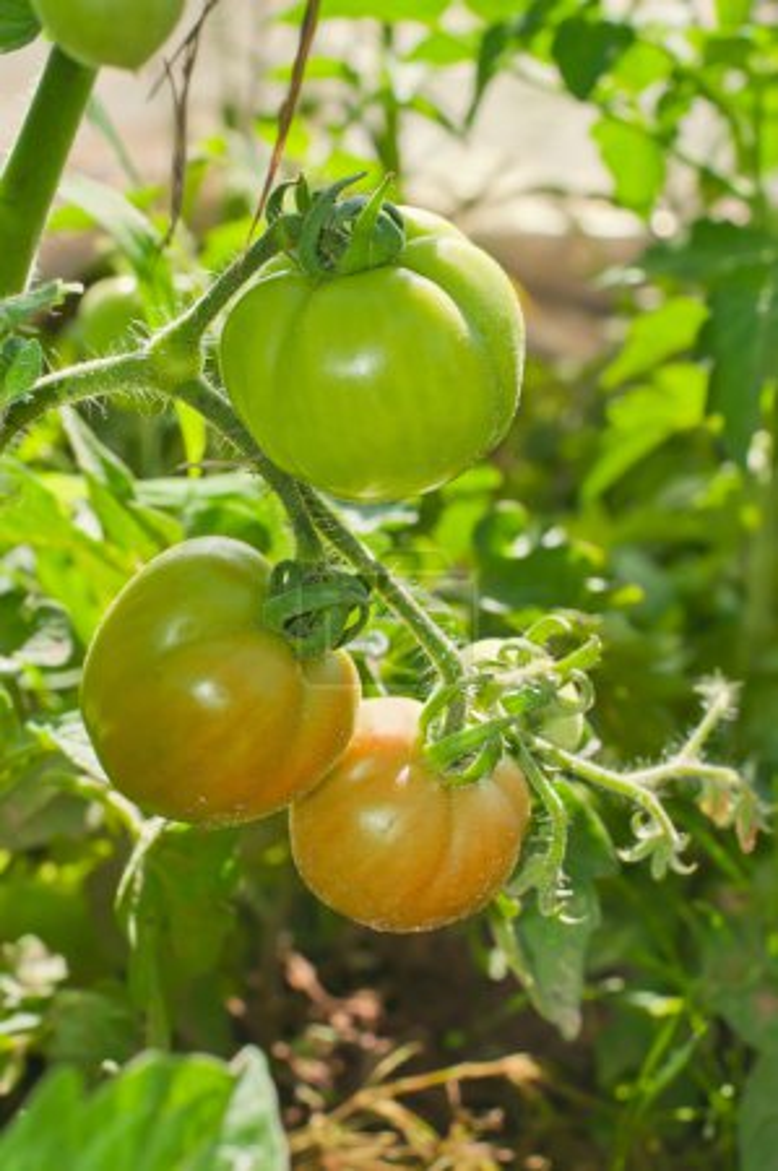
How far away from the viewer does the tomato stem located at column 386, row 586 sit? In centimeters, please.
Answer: 72.7 centimeters
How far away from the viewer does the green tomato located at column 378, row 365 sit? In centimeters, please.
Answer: 66.2 centimeters
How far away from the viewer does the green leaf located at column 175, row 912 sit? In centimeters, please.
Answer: 90.6 centimeters
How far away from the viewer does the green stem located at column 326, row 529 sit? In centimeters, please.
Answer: 72.9 centimeters
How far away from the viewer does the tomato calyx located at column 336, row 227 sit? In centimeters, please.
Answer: 68.7 centimeters
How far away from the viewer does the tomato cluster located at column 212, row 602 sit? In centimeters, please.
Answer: 72.7 centimeters
